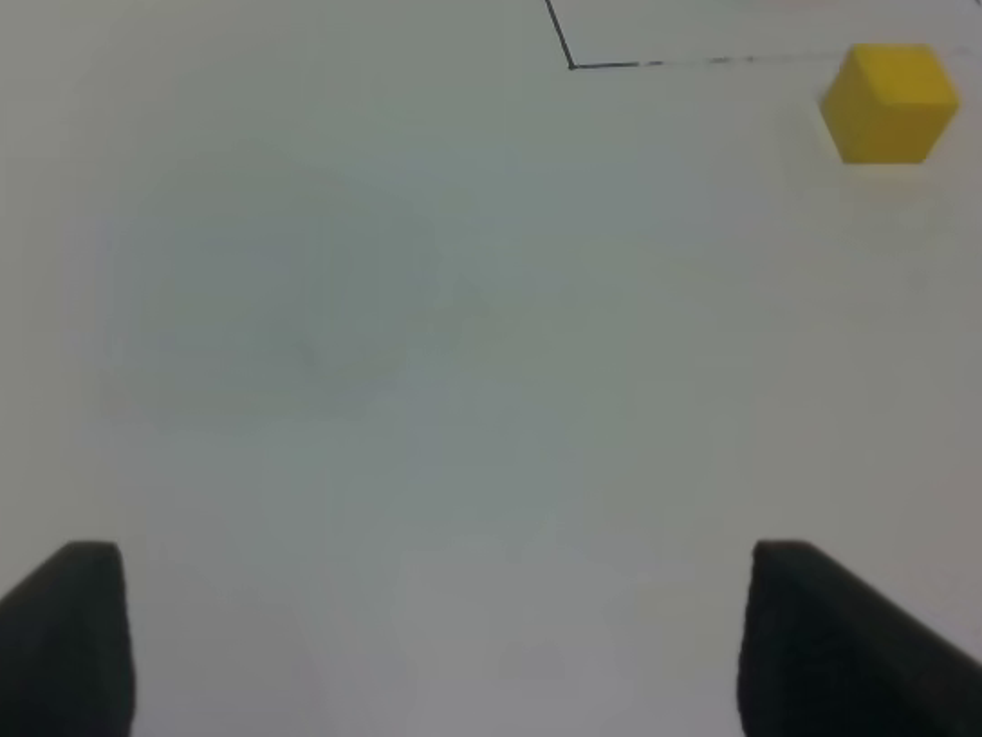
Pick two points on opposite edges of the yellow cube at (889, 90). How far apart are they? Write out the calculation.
Physical size ~ 5.2 cm
Endpoints: (889, 46), (889, 163)
Size in the image = 163 - 46 = 117 px
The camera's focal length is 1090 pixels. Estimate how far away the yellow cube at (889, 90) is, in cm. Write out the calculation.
Depth = focal length * physical size / size in the image = 1090 * 5.2 / 117 = 48.4 cm
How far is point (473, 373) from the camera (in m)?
0.417
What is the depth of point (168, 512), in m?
0.370
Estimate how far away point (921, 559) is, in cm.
38.6
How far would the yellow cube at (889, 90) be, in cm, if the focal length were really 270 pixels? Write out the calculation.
Depth = focal length * physical size / size in the image = 270 * 5.2 / 117 = 12.0 cm
